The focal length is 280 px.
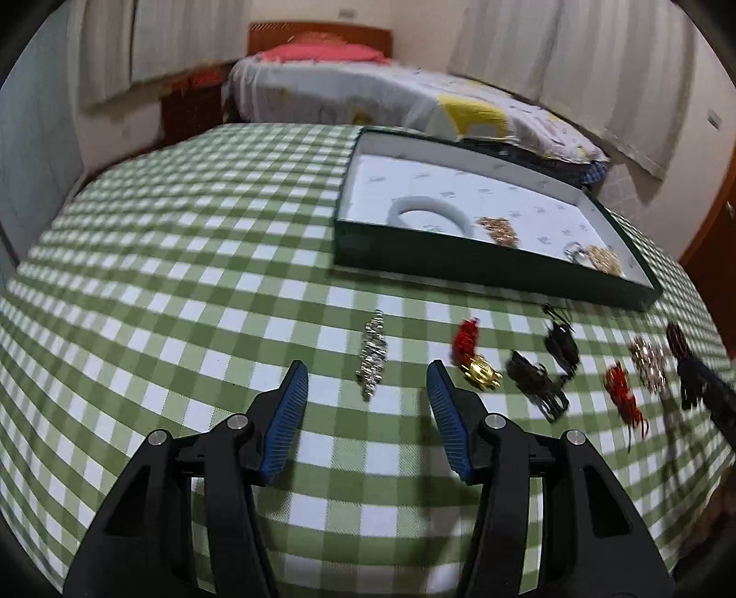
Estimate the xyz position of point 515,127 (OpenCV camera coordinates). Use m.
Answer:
(0.370, -0.426, 0.548)

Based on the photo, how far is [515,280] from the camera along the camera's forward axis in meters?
0.179

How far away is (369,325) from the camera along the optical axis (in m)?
0.153

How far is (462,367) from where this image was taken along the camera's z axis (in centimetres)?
14.0

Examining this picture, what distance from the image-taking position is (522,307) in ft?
0.579

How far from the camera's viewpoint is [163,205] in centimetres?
21.4

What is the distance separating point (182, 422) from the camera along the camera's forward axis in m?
0.103

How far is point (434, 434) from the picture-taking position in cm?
11.7

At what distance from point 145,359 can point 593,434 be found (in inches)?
10.38

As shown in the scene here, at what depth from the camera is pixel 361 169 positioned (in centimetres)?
27.9

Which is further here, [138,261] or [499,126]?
[499,126]

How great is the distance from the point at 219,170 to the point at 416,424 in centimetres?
31.1

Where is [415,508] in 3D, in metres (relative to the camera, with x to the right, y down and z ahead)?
(0.019, 0.088, 0.093)

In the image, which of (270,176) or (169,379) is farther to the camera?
(270,176)

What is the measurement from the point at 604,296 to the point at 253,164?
0.378 metres

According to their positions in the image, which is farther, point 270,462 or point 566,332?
point 566,332

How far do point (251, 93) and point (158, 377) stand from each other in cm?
170.1

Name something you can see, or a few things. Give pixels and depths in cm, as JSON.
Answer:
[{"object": "green-and-white checked cloth", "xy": [184, 276], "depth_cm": 16.0}]
